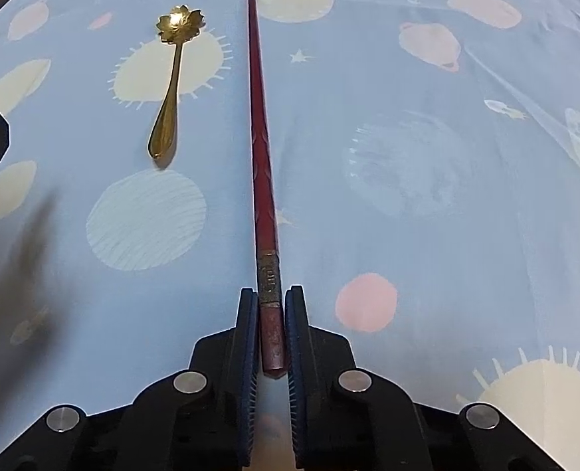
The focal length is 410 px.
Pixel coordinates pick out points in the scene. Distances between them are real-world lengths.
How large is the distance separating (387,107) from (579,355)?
5.05 inches

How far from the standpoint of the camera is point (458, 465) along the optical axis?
0.218 ft

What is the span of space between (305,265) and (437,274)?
0.044m

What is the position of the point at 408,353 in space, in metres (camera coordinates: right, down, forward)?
(0.036, 0.036, 0.119)

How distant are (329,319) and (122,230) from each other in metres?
0.084

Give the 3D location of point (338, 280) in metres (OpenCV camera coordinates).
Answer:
(0.016, 0.015, 0.133)

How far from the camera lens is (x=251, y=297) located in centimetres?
11.9

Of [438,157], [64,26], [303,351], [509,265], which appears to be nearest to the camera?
[303,351]

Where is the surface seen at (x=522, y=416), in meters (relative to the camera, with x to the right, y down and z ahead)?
(0.072, 0.057, 0.104)

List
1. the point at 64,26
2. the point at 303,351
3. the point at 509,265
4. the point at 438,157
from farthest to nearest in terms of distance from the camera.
the point at 64,26, the point at 438,157, the point at 509,265, the point at 303,351

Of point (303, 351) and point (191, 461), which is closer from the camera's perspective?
point (191, 461)

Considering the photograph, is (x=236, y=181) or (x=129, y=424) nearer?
(x=129, y=424)

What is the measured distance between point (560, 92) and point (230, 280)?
187 mm

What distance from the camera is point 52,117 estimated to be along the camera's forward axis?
18.7 centimetres

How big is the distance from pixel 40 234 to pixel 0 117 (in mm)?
56

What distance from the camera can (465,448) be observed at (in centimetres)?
6.5

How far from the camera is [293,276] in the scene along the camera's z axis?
13.5 cm

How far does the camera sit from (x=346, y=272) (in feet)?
0.442

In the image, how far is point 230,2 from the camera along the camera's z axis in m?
0.227

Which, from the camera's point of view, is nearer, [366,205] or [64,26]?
[366,205]

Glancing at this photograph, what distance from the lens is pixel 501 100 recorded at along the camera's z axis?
0.170 meters

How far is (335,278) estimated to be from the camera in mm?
134

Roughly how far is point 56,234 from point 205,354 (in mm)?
97
